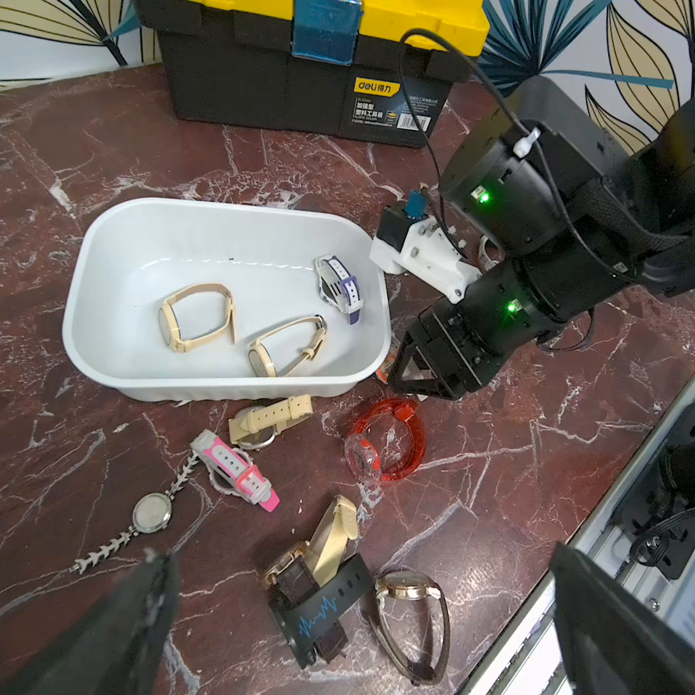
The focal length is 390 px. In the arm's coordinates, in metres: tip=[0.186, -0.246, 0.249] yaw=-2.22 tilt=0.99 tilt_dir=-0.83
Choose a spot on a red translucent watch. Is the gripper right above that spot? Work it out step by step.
Red translucent watch: at (390, 439)
Where the gripper would land: (287, 570)
Offset right in the picture ≈ 0.089 m
Offset up in the picture ≈ 0.101 m
Picture right, in the arm's axes = (cos(yaw), sin(yaw)) = (cos(-2.22), sin(-2.22)) = (-0.605, -0.797)
Picture up, in the arm's axes = (-sin(yaw), cos(yaw)) = (0.797, -0.605)
Move = offset right × picture right + offset up × picture up = 0.089 × (-0.605, -0.797) + 0.101 × (0.797, -0.605) = (0.027, -0.132) m
Goal = tip + move = (0.186, -0.246) + (0.027, -0.132) = (0.213, -0.378) m
Length of the move = √(0.027² + (-0.132)²) = 0.135 m
Lined up (within 0.02 m)? 0.135 ≥ 0.02, so no
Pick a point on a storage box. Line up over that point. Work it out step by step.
Storage box: at (223, 212)
Where the gripper would land: (287, 570)
Offset right in the picture ≈ -0.083 m
Offset up in the picture ≈ 0.267 m
Picture right, in the arm's axes = (cos(yaw), sin(yaw)) = (cos(-2.22), sin(-2.22)) = (-0.605, -0.797)
Picture up, in the arm's axes = (-sin(yaw), cos(yaw)) = (0.797, -0.605)
Move = offset right × picture right + offset up × picture up = -0.083 × (-0.605, -0.797) + 0.267 × (0.797, -0.605) = (0.263, -0.095) m
Goal = tip + move = (0.186, -0.246) + (0.263, -0.095) = (0.449, -0.341) m
Length of the move = √(0.263² + (-0.095)²) = 0.280 m
Lined up before the move (within 0.02 m)? 0.280 ≥ 0.02, so no
